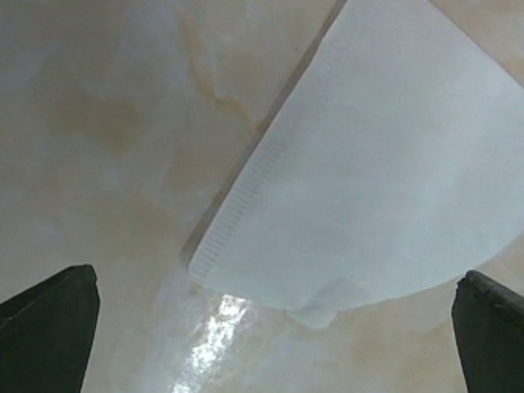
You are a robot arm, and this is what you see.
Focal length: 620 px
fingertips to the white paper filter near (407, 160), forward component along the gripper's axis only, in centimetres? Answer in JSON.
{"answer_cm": 7}
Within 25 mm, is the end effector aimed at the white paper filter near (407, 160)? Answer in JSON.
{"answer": false}
